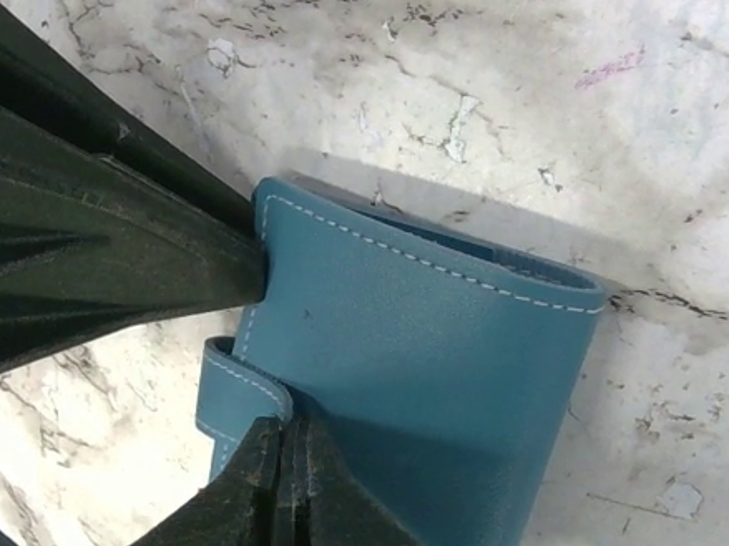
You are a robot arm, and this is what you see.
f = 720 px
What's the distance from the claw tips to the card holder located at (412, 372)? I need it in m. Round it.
0.03
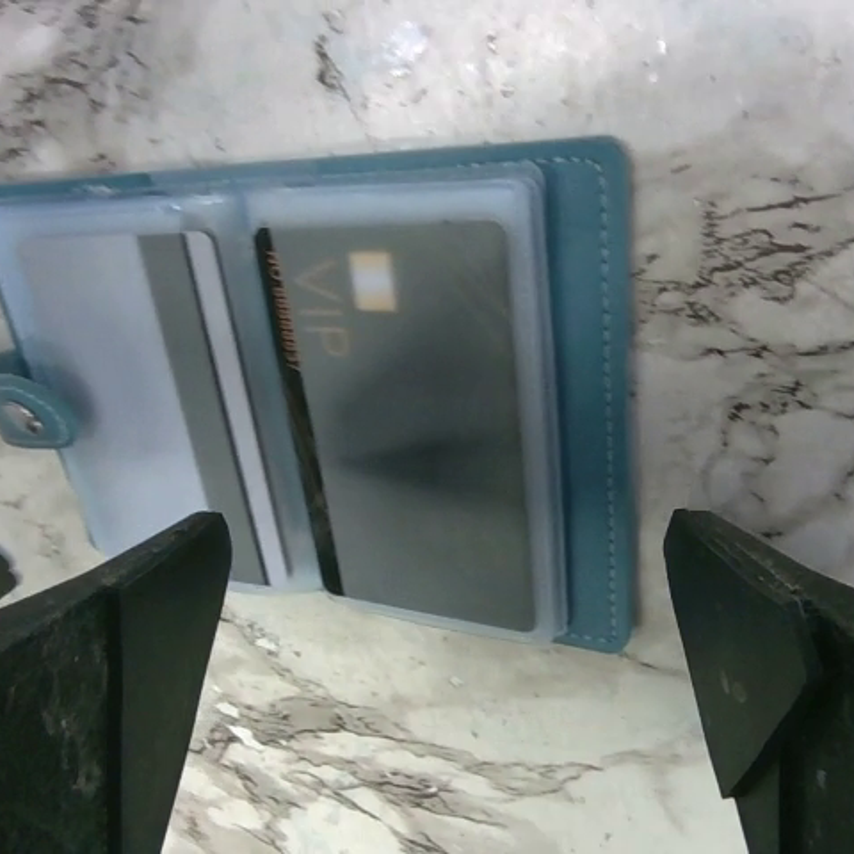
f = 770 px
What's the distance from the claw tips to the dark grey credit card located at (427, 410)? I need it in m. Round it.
0.02
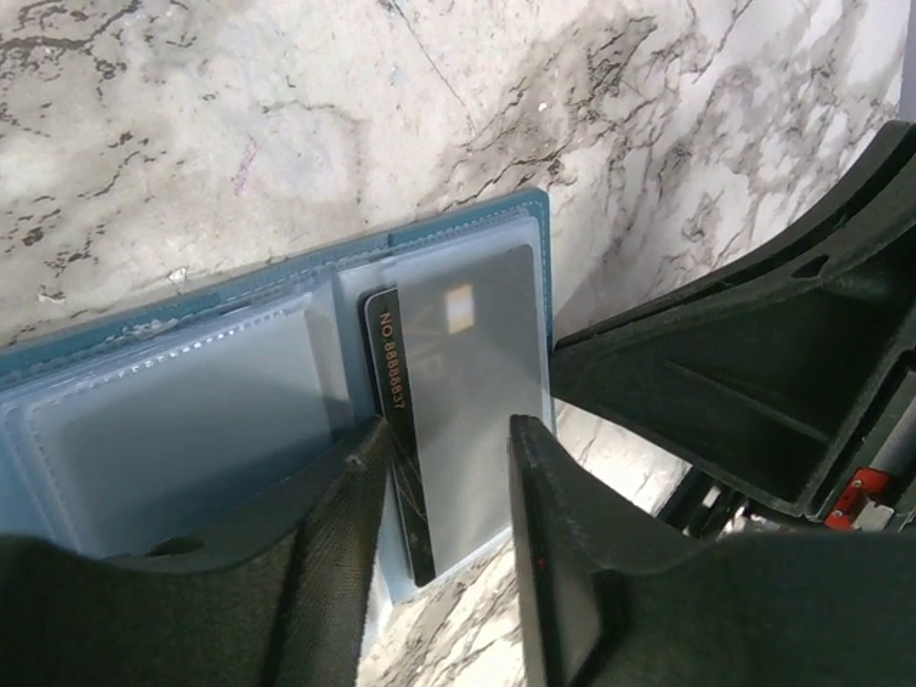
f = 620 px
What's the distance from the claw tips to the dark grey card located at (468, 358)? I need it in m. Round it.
0.03
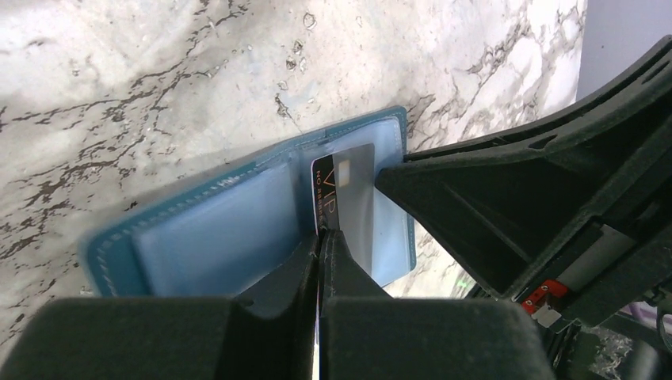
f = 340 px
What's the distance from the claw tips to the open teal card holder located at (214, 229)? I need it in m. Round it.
0.05
